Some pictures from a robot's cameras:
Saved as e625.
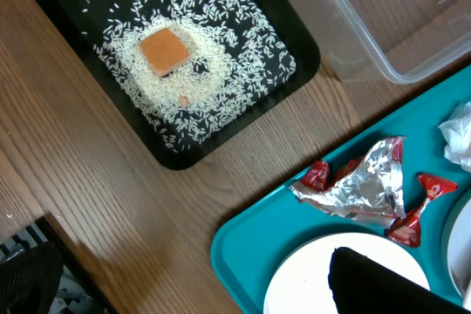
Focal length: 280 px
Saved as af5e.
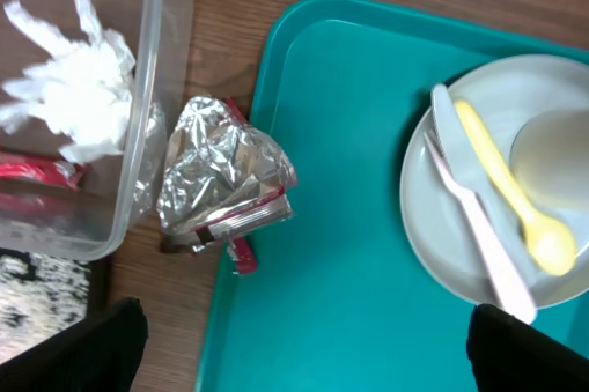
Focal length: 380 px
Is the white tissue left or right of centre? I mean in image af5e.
Left.
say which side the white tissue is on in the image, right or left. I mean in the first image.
Right.
